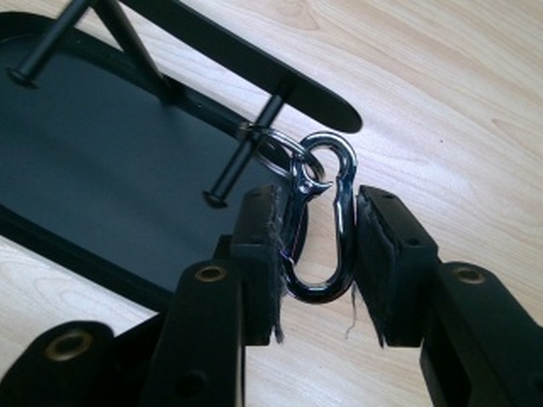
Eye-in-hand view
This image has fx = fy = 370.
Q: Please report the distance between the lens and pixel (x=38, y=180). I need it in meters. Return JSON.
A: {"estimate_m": 0.293}
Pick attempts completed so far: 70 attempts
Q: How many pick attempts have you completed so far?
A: 70 attempts
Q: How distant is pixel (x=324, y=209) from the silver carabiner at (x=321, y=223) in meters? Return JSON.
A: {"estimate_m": 0.012}
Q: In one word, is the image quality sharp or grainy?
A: Grainy
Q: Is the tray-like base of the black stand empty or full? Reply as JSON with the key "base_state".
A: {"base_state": "empty"}
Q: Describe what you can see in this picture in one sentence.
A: Two black gripper fingers are on either side of a shiny metal carabiner whose ring hangs on a peg of a black stand with a tray-like base, all above a light wood-grain surface.
